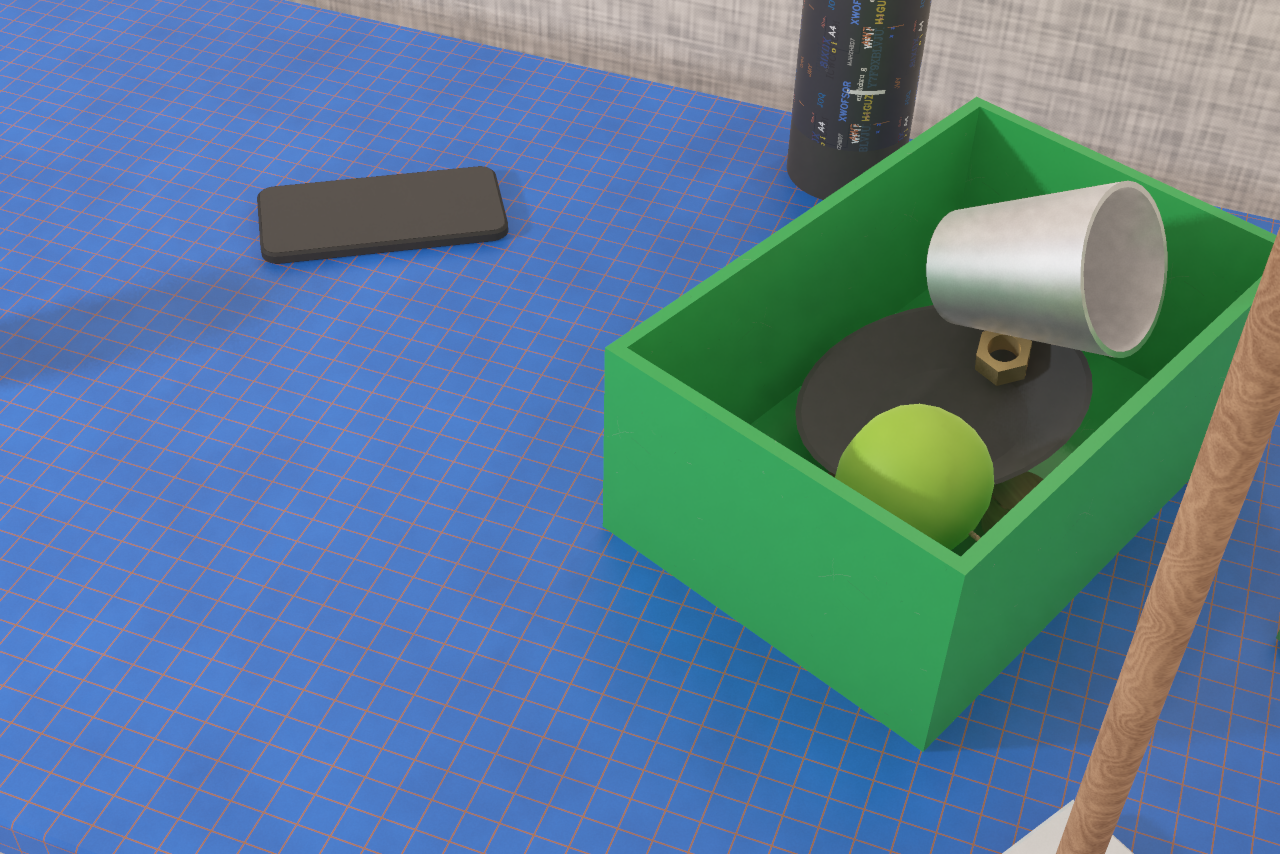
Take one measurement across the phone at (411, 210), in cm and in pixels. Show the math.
Actual size: about 14.8 cm
Endpoints: (259, 226), (502, 202)
Apparent size = sqrt((502 - 259)^2 + (226 - 202)^2) = 244 px
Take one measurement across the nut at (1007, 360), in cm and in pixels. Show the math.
Actual size: about 2.6 cm
Endpoints: (976, 354), (1027, 365)
Apparent size = sqrt((1027 - 976)^2 + (365 - 354)^2) = 52 px
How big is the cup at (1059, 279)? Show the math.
Actual size: about 11.6 cm
Endpoints: (932, 301), (1166, 262)
Apparent size = sqrt((1166 - 932)^2 + (301 - 262)^2) = 237 px
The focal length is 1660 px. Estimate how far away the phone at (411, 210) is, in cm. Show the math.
Depth = focal length * actual size / apparent size = 1660 * 14.8 / 244 = 100.7 cm
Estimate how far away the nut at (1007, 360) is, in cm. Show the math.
Depth = focal length * actual size / apparent size = 1660 * 2.6 / 52 = 83.0 cm
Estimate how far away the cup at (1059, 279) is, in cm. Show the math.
Depth = focal length * actual size / apparent size = 1660 * 11.6 / 237 = 81.2 cm
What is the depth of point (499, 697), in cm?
76.4
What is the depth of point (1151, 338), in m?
0.915
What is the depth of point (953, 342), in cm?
88.6
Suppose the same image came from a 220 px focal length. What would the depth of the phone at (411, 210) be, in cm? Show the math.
Depth = focal length * actual size / apparent size = 220 * 14.8 / 244 = 13.3 cm
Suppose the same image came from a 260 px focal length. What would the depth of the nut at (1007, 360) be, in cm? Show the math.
Depth = focal length * actual size / apparent size = 260 * 2.6 / 52 = 13.0 cm
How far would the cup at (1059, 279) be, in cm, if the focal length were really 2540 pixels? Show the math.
Depth = focal length * actual size / apparent size = 2540 * 11.6 / 237 = 124.3 cm
